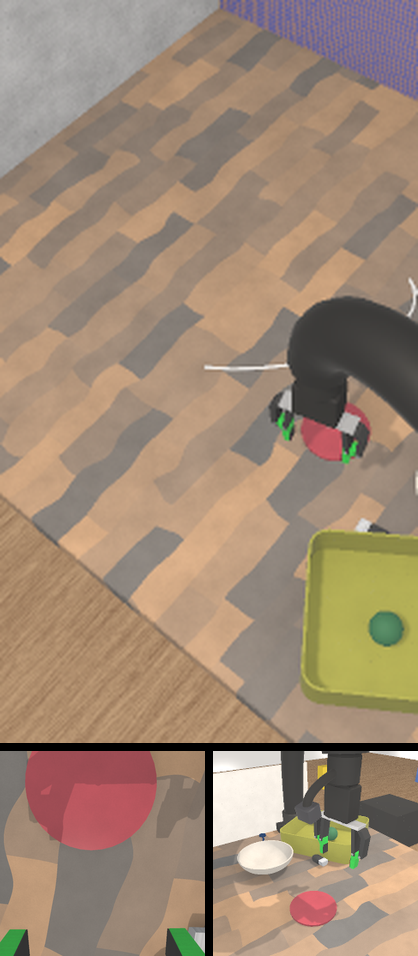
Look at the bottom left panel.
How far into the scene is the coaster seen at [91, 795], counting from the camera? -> 0.177 m
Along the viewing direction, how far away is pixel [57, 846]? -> 0.190 m
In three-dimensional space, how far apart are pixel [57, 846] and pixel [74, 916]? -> 0.060 m
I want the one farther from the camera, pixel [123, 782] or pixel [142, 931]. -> pixel [142, 931]
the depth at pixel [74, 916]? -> 0.205 m
